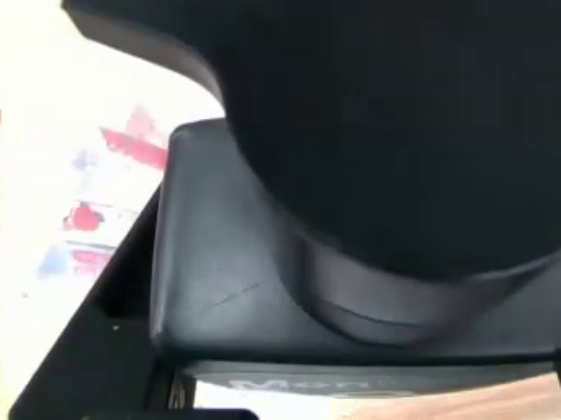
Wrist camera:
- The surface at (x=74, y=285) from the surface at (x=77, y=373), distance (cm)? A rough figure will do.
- 31 centimeters
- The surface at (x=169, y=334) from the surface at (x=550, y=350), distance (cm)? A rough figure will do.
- 5 centimeters
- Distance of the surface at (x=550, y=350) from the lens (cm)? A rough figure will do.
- 7 centimeters, roughly.
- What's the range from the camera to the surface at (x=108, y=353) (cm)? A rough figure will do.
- Close to 8 centimeters.
